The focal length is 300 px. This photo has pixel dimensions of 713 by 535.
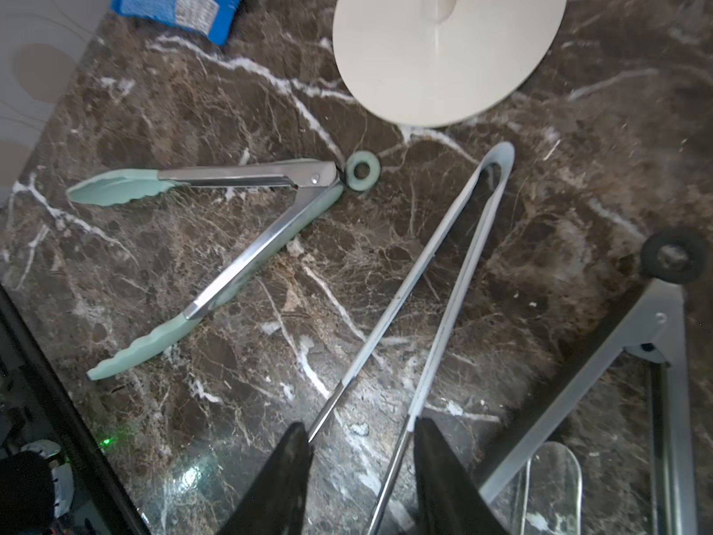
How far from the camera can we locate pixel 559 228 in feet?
0.524

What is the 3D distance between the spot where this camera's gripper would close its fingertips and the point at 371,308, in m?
0.097

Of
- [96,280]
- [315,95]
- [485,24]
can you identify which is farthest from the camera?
[96,280]

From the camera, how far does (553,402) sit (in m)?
0.140

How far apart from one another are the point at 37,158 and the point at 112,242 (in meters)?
0.141

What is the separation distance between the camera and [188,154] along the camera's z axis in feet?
0.795

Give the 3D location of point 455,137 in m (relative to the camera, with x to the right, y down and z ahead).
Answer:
(0.060, -0.073, 0.179)

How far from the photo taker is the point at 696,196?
0.143 metres

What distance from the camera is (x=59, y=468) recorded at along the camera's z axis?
241 millimetres

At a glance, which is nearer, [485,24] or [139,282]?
[485,24]

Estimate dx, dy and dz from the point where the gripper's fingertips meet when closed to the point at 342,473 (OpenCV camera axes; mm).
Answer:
(-11, 70, 93)

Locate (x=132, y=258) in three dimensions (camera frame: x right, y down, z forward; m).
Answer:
(-0.189, -0.007, 0.254)

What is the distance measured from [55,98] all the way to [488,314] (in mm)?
507

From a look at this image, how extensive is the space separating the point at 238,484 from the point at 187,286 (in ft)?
0.455

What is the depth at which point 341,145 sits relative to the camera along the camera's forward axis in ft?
0.663

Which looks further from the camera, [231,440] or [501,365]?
[231,440]

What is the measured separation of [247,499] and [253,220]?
181 mm

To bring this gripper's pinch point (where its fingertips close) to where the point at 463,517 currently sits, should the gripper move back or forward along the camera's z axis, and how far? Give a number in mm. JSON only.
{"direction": "back", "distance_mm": 36}

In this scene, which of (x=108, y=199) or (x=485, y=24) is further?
(x=108, y=199)

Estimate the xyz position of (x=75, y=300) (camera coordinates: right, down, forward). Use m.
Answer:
(-0.254, 0.028, 0.273)

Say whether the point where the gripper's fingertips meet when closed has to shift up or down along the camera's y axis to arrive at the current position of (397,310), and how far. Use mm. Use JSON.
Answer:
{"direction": "up", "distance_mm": 26}

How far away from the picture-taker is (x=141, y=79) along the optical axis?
0.264m

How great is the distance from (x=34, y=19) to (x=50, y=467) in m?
0.394

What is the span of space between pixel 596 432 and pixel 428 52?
0.218 m

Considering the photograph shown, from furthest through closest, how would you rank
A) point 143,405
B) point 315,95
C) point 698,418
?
point 143,405
point 315,95
point 698,418

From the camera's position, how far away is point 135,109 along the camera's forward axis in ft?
0.865

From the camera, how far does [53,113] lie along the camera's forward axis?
0.299m
